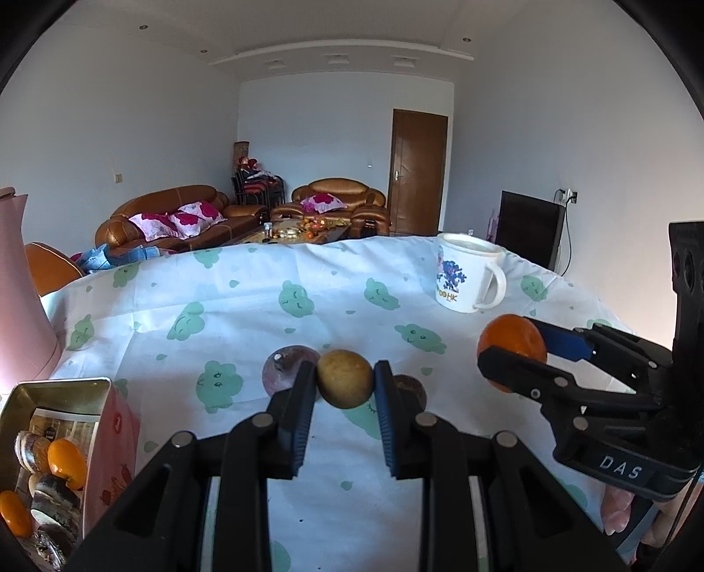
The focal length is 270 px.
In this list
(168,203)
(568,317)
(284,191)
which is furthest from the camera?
(284,191)

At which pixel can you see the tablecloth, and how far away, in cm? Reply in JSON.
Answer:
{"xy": [264, 317], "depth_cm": 32.2}

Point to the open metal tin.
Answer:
[66,396]

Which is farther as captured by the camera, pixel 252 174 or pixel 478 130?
pixel 252 174

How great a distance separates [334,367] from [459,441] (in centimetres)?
6.1

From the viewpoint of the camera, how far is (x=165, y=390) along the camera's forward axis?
7.72 inches

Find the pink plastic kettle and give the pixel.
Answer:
(20,291)

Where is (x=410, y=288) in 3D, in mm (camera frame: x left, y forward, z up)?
(-103, 413, 20)

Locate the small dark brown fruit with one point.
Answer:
(412,387)

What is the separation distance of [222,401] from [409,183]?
4336mm

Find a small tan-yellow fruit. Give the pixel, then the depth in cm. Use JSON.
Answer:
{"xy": [344, 384], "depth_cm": 10.9}

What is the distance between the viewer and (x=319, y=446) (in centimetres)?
17.1

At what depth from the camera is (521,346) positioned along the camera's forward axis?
0.122 m

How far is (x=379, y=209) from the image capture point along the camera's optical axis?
3441 millimetres

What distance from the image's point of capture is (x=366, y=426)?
19.0 cm

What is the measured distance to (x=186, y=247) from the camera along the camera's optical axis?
76.50 inches

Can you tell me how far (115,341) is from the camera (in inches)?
9.51

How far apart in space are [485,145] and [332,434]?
3.357 meters

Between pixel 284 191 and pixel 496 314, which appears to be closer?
pixel 496 314

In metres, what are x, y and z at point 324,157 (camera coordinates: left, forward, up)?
(0.309, 3.822, 2.265)

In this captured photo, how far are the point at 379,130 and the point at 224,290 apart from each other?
4238mm

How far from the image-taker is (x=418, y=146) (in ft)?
11.890
